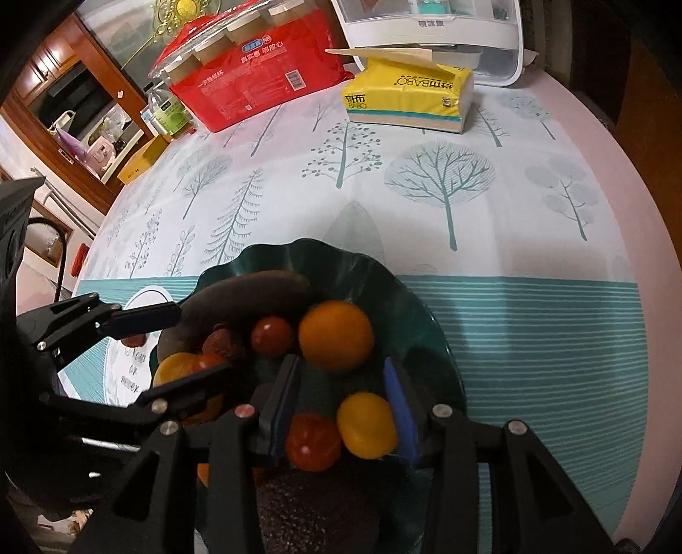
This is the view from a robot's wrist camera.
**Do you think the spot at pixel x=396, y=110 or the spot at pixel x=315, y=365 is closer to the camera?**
The spot at pixel x=315, y=365

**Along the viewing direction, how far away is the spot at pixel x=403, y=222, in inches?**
~7.4 inches

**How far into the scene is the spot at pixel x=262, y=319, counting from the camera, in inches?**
~6.3 inches

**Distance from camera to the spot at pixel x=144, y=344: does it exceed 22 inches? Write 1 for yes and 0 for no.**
0

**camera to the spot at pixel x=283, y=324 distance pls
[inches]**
~6.1 inches

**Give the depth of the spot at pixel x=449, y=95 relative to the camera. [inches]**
~6.9 inches

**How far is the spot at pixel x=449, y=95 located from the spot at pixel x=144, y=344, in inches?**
~16.0 inches

